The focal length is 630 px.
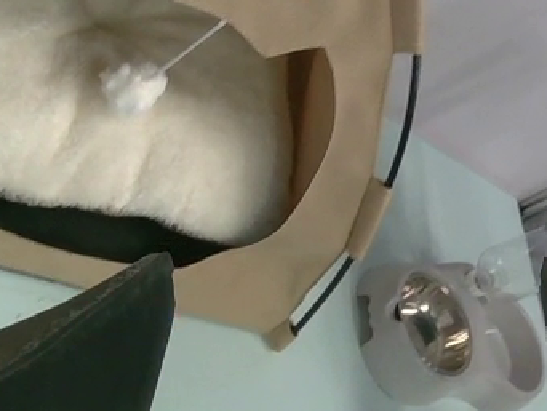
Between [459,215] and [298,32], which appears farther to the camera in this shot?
[459,215]

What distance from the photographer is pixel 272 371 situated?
56.7cm

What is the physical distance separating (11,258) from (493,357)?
20.75 inches

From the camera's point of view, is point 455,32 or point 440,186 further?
point 440,186

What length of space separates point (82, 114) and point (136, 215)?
0.09 m

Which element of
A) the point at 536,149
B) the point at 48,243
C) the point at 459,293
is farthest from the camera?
the point at 536,149

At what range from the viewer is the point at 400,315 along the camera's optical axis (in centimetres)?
64.0

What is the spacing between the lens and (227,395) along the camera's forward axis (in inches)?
20.79

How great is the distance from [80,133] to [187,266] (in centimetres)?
12.3

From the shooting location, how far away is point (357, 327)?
65.9 centimetres

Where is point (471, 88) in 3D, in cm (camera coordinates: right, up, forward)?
(27.4, 16.2, 83.7)

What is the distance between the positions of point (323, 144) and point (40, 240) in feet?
0.66

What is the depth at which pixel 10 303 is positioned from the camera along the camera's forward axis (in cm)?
45.5

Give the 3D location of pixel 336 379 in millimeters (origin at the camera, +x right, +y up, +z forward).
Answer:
(63, -170, 610)

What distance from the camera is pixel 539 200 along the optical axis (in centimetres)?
105.9

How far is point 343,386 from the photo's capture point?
2.007 ft

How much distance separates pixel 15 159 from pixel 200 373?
0.718 feet

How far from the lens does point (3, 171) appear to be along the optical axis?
0.43m

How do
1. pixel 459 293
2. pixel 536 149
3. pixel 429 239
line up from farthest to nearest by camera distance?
pixel 536 149
pixel 429 239
pixel 459 293

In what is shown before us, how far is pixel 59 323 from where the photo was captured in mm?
107

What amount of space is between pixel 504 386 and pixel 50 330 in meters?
0.70

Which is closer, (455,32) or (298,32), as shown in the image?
(298,32)

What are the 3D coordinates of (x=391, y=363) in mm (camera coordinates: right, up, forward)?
(121, -162, 632)
